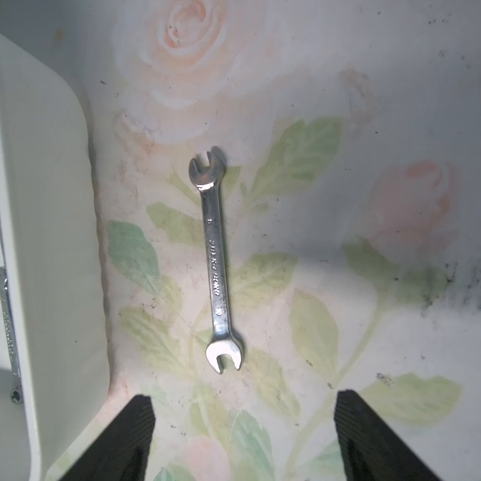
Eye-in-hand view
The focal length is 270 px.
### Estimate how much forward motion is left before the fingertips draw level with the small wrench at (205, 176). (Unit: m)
Approx. 0.091 metres

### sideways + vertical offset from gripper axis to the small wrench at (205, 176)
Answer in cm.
Left: 1.8 centimetres / up: 5.2 centimetres

